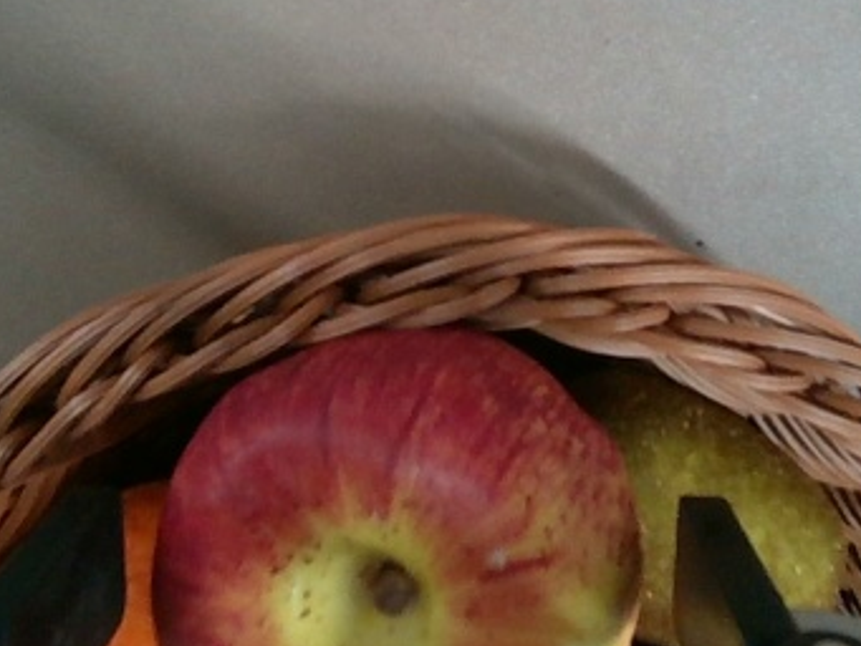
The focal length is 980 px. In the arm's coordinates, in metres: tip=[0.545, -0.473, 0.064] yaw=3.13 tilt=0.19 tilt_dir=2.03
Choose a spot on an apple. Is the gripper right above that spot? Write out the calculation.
Apple: at (395, 579)
Going straight down, the gripper lands at: (401, 554)
Offset right in the image ≈ 0.000 m
Offset up in the image ≈ 0.016 m (measured parallel to the ground, though from here the point appears below the landing spot)
Image right, in the arm's axes = (cos(yaw), sin(yaw)) = (cos(3.13), sin(3.13)) = (-1.000, 0.012)
Image up, in the arm's axes = (-sin(yaw), cos(yaw)) = (-0.012, -1.000)
Move = offset right · image right + offset up · image up = 0.000 · (-1.000, 0.012) + 0.016 · (-0.012, -1.000) = (0.000, -0.016) m
Target = tip + move = (0.545, -0.473) + (0.000, -0.016) = (0.545, -0.489) m
Length of the move = √(0.000² + (-0.016)²) = 0.016 m
Lined up (within 0.02 m)? 0.016 < 0.02, so yes
